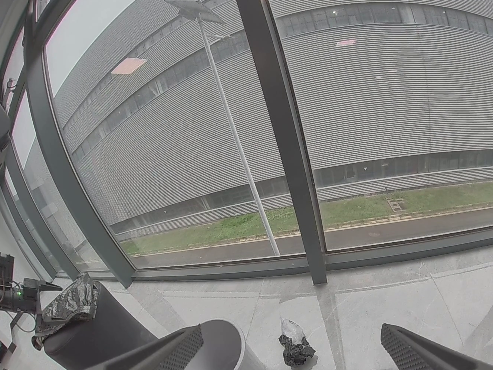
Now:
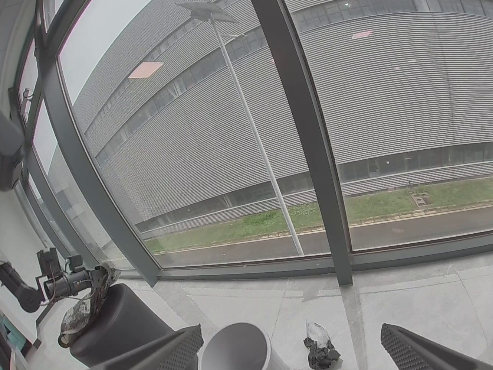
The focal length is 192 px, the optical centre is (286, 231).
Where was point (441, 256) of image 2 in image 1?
[412, 257]
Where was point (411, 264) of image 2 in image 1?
[383, 265]
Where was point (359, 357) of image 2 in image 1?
[335, 353]
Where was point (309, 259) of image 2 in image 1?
[284, 259]
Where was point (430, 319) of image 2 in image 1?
[403, 316]
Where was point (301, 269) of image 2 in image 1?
[276, 270]
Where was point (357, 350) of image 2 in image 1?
[332, 346]
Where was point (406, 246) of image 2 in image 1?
[378, 247]
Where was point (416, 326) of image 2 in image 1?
[388, 323]
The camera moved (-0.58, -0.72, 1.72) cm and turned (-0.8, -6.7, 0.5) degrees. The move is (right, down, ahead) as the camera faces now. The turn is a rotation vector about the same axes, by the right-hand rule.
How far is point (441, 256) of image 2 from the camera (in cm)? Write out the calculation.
In image 1: (412, 257)
Lens distortion: too large to triangulate
Depth ≈ 66.2 cm
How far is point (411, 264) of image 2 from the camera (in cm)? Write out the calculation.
In image 1: (383, 265)
Lens distortion: too large to triangulate
Depth ≈ 72.4 cm
